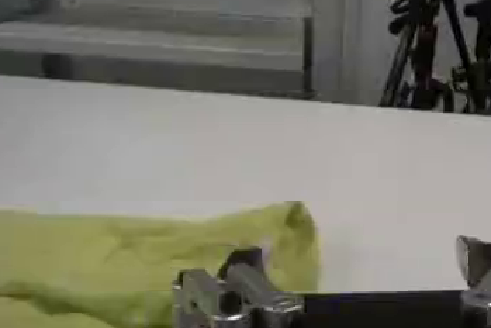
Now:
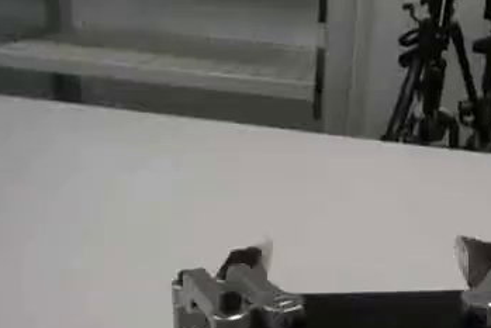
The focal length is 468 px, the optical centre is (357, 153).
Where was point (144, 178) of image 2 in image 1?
[125, 151]
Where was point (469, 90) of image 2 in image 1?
[462, 56]
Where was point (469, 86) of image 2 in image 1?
[462, 52]
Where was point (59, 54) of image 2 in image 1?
[46, 33]
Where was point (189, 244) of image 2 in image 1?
[168, 214]
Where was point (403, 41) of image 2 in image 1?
[394, 9]
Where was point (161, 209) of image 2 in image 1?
[141, 181]
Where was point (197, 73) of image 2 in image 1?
[186, 48]
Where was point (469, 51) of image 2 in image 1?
[461, 16]
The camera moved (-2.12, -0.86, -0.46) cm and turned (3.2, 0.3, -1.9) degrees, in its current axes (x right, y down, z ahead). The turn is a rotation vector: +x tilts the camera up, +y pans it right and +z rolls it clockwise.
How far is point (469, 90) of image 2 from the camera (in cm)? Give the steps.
In image 1: (462, 56)
Lens distortion: small
With the camera's turn undone = (462, 56) rotated by (-3.2, -0.3, 1.9) degrees = (461, 87)
Disparity in x = 461 - 469 = -8 px, too small to triangulate
Depth ≈ 119.8 cm
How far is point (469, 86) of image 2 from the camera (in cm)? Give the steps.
In image 1: (462, 52)
Lens distortion: small
With the camera's turn undone = (462, 52) rotated by (-3.2, -0.3, 1.9) degrees = (461, 83)
Disparity in x = 461 - 469 = -8 px, too small to triangulate
Depth ≈ 120.0 cm
